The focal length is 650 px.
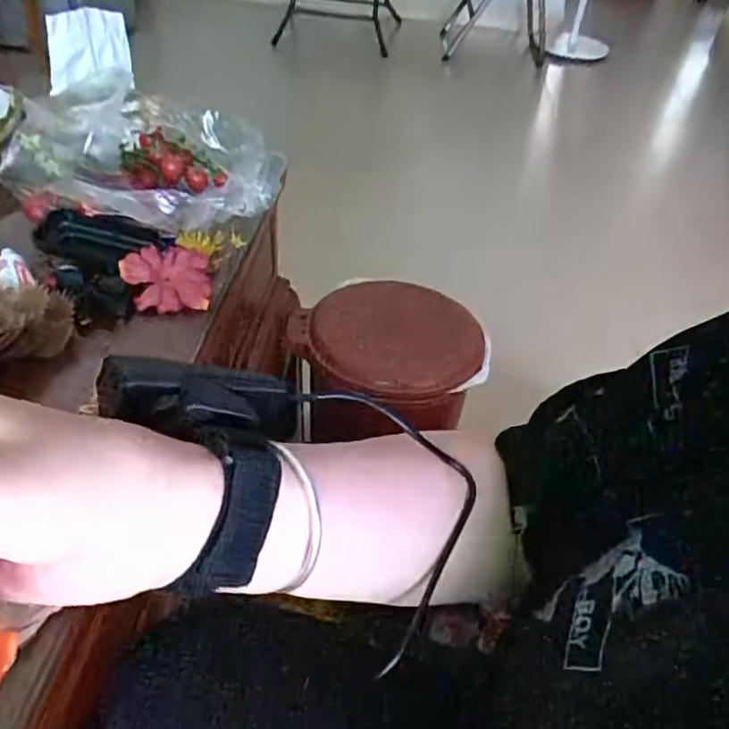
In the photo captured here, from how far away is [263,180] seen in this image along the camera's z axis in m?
0.67

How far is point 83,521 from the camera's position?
0.649ft

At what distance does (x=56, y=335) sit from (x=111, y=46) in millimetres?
393

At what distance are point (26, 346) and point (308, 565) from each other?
37.1 cm

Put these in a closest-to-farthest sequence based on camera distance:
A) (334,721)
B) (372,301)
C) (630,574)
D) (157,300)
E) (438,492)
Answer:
(630,574), (438,492), (334,721), (157,300), (372,301)

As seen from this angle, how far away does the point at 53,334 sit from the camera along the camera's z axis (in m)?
0.54

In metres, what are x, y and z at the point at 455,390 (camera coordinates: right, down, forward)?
(0.123, 0.036, 0.879)

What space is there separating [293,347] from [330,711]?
23.21 inches

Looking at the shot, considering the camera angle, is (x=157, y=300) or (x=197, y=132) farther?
(x=197, y=132)

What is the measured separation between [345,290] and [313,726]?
2.165 ft

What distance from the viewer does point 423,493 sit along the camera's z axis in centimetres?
31.6

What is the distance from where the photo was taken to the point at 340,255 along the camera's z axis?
1207 millimetres

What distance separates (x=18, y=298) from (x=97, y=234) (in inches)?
5.10

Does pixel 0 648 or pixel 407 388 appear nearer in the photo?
pixel 0 648

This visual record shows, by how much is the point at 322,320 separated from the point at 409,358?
14.2 centimetres

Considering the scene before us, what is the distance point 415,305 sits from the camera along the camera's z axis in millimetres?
982

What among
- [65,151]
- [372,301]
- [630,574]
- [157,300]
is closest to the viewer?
[630,574]

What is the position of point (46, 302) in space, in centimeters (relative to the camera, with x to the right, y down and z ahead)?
(-26.7, -5.2, 54.6)

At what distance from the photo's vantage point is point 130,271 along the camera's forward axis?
23.66 inches

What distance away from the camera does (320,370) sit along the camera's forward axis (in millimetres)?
950

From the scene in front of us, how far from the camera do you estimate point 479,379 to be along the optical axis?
2.925 ft

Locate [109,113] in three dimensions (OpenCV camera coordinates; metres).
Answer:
(-0.276, -0.273, 0.705)

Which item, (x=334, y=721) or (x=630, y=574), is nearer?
(x=630, y=574)
